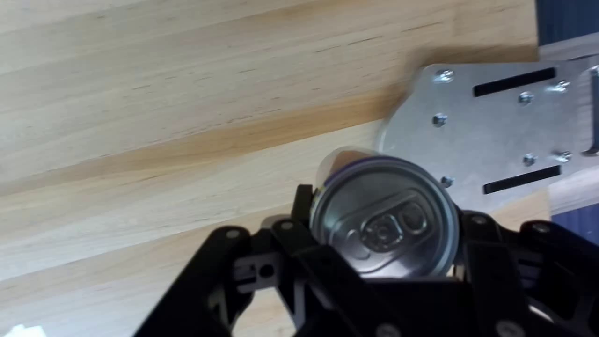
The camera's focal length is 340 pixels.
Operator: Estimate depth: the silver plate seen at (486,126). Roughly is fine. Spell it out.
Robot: Thirty-seven centimetres
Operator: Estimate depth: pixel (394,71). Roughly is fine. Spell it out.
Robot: Thirty-six centimetres
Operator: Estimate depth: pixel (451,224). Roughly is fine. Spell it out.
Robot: Thirteen centimetres
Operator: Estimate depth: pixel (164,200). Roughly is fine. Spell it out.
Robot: Thirty-seven centimetres
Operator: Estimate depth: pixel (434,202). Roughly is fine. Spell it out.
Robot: Fourteen centimetres
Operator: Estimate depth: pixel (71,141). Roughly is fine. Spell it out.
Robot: Thirty-four centimetres
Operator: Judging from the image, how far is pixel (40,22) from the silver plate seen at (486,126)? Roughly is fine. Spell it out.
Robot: Forty-six centimetres
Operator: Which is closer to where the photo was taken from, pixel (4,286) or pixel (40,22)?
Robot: Pixel (40,22)
